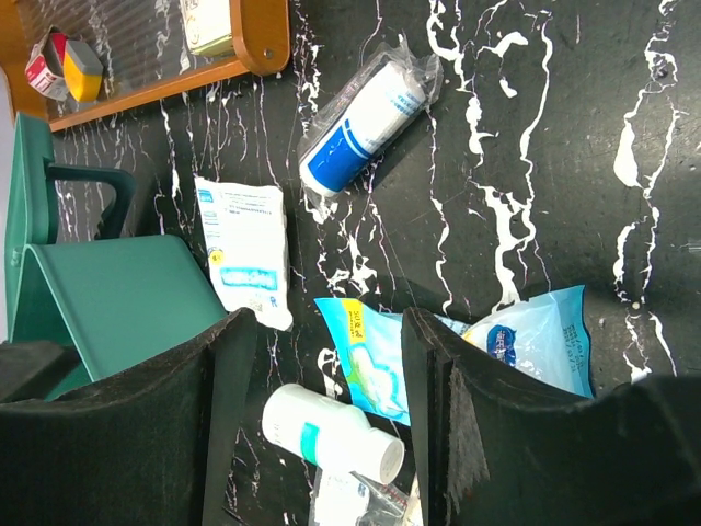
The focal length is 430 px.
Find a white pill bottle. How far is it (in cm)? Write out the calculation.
Position in the image: (326, 432)
Edges: (264, 409), (402, 462)
Size in the image = √((402 - 264)² + (462 - 409)²) = 148 px
Physical size ≈ 10.3 cm
Distance = focal length × physical size / size in the image = 430 × 10.3 / 148 = 29.9 cm
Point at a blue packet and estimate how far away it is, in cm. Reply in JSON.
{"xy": [539, 334], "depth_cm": 19.7}
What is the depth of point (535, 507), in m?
0.057
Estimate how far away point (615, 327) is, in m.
0.197
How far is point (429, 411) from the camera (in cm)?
10.3
